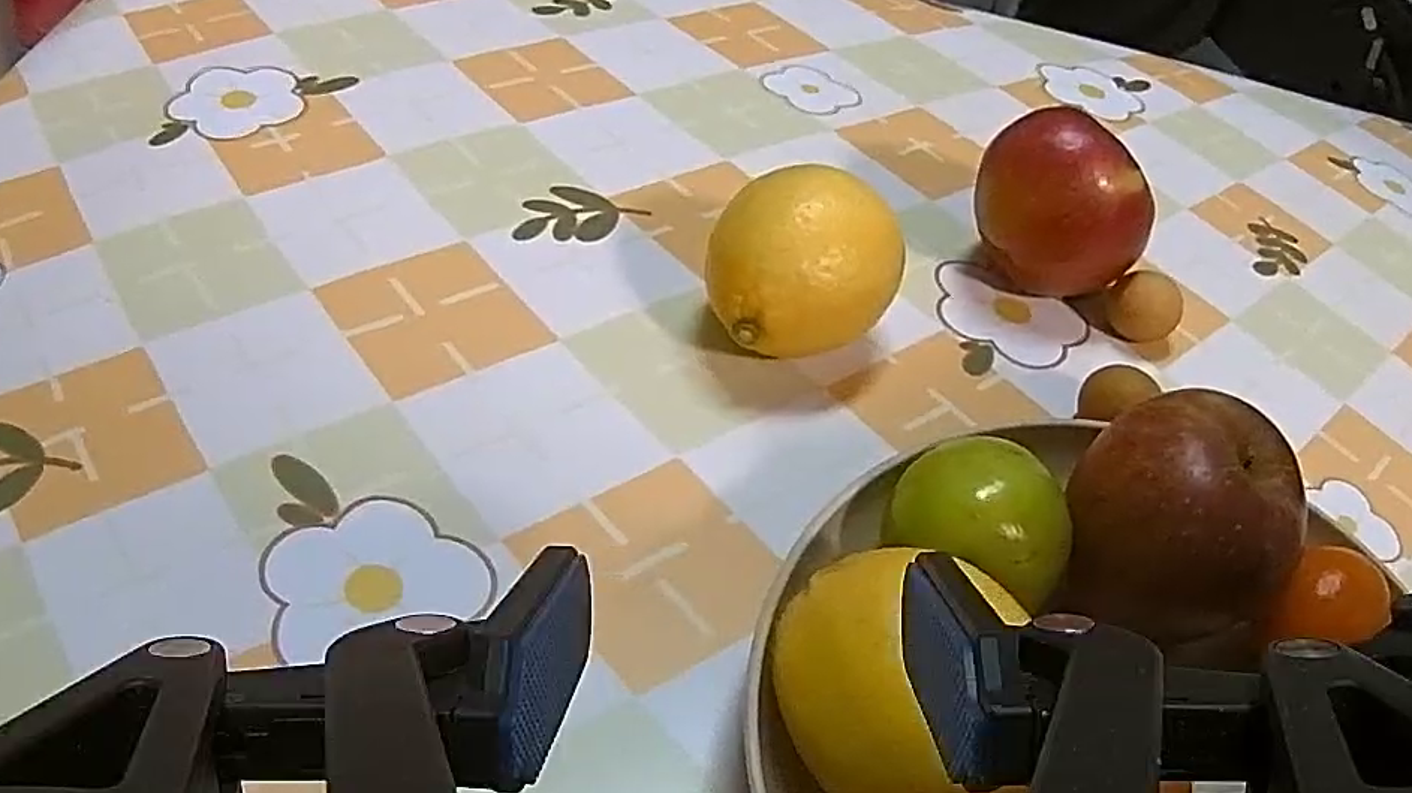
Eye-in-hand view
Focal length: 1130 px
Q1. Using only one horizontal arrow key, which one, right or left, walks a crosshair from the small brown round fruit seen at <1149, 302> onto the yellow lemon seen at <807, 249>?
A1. Left.

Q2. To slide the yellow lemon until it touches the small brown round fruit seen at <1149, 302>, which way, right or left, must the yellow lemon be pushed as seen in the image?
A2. Right.

